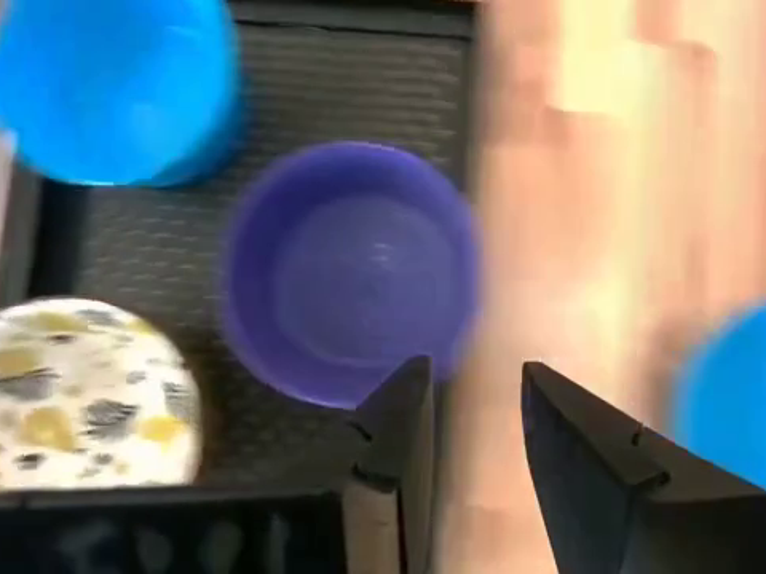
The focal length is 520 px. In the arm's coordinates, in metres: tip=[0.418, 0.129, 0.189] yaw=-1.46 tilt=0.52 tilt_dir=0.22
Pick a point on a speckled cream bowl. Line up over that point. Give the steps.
Speckled cream bowl: at (61, 405)
Going straight down, the gripper lands at: (477, 381)
Error right in the image ≈ -0.206 m
Error up in the image ≈ -0.011 m
Image right, in the arm's axes = (cos(yaw), sin(yaw)) = (cos(-1.46), sin(-1.46)) = (0.111, -0.994)
Image up, in the arm's axes = (-sin(yaw), cos(yaw)) = (0.994, 0.111)
Move = error right × image right + error up × image up = -0.206 × (0.111, -0.994) + (-0.011) × (0.994, 0.111) = (-0.034, 0.204) m
Target = tip + move = (0.418, 0.129) + (-0.034, 0.204) = (0.384, 0.333) m
Distance to move = √((-0.034)² + 0.204²) = 0.207 m
Lined up already (within 0.02 m)? 0.207 ≥ 0.02, so no
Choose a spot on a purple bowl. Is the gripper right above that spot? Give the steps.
Purple bowl: at (353, 262)
Going straight down, the gripper lands at: (477, 381)
Error right in the image ≈ -0.064 m
Error up in the image ≈ 0.063 m
Image right, in the arm's axes = (cos(yaw), sin(yaw)) = (cos(-1.46), sin(-1.46)) = (0.111, -0.994)
Image up, in the arm's axes = (-sin(yaw), cos(yaw)) = (0.994, 0.111)
Move = error right × image right + error up × image up = -0.064 × (0.111, -0.994) + 0.063 × (0.994, 0.111) = (0.056, 0.071) m
Target = tip + move = (0.418, 0.129) + (0.056, 0.071) = (0.474, 0.200) m
Distance to move = √(0.056² + 0.071²) = 0.090 m
Lined up (within 0.02 m)? 0.090 ≥ 0.02, so no
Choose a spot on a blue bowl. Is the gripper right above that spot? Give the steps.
Blue bowl: at (115, 98)
Going straight down, the gripper lands at: (477, 381)
Error right in the image ≈ -0.196 m
Error up in the image ≈ 0.155 m
Image right, in the arm's axes = (cos(yaw), sin(yaw)) = (cos(-1.46), sin(-1.46)) = (0.111, -0.994)
Image up, in the arm's axes = (-sin(yaw), cos(yaw)) = (0.994, 0.111)
Move = error right × image right + error up × image up = -0.196 × (0.111, -0.994) + 0.155 × (0.994, 0.111) = (0.132, 0.212) m
Target = tip + move = (0.418, 0.129) + (0.132, 0.212) = (0.550, 0.341) m
Distance to move = √(0.132² + 0.212²) = 0.250 m
Lined up (within 0.02 m)? 0.250 ≥ 0.02, so no
